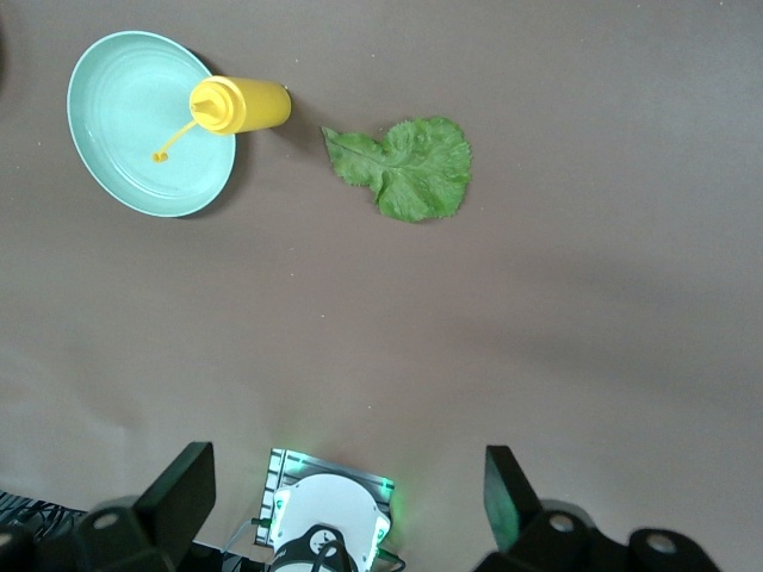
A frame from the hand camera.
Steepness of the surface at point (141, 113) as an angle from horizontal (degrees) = 2
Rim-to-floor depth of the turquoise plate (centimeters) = 2
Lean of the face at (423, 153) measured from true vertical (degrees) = 85
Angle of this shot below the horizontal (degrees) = 67
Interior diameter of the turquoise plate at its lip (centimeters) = 18
